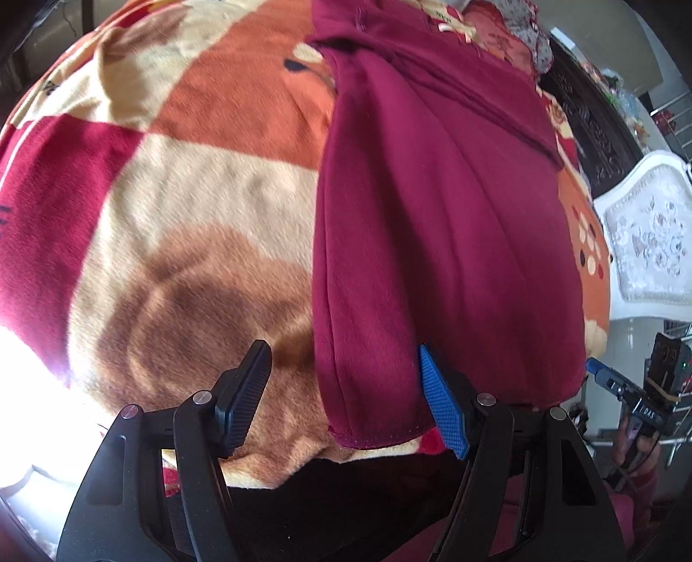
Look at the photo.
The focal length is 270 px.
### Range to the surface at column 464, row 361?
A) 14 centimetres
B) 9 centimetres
A

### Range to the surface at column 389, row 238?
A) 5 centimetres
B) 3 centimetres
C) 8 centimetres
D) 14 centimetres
D

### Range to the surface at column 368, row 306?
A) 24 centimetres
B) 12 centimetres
B

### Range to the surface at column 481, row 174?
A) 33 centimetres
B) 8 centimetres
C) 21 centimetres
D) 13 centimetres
C

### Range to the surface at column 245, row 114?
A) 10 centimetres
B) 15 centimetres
B

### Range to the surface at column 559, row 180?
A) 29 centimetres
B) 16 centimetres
A

